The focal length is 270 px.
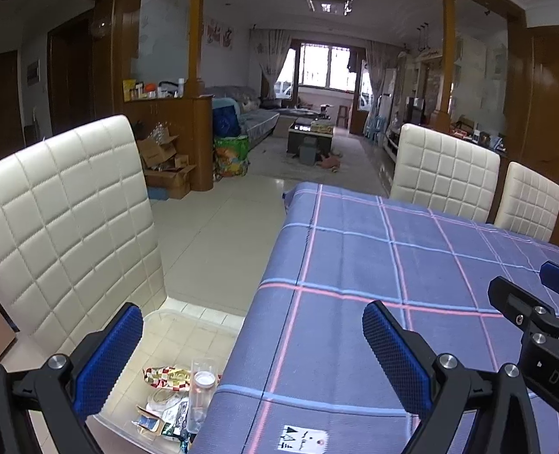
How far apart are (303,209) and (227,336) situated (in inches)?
11.81

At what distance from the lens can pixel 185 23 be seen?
187.8 cm

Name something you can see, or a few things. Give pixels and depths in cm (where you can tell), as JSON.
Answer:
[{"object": "trash", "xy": [166, 406], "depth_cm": 39.7}, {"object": "clear plastic bottle", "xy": [202, 392]}, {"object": "clear plastic bin", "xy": [123, 424]}, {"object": "tablecloth", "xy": [361, 301]}, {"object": "small white tag", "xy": [303, 440], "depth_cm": 18.5}, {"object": "cream quilted chair", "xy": [58, 231], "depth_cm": 32.6}]

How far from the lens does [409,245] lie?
490 millimetres

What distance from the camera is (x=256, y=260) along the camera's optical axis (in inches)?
65.83

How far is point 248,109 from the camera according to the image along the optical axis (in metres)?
4.924

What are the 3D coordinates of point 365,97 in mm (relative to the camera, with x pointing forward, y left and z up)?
(5372, -2005, 2914)

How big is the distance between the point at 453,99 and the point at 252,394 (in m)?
2.889

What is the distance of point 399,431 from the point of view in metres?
0.190

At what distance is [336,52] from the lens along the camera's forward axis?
4958 mm

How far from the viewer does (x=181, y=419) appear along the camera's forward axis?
374 millimetres

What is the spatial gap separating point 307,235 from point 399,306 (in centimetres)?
20.5

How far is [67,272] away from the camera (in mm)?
346

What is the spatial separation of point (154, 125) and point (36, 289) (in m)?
2.298

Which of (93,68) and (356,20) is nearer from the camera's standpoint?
(93,68)

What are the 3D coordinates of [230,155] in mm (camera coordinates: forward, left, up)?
(2698, 500, 754)

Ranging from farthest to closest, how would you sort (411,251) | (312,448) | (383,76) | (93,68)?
(383,76)
(93,68)
(411,251)
(312,448)

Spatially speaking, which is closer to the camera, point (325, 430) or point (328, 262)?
point (325, 430)
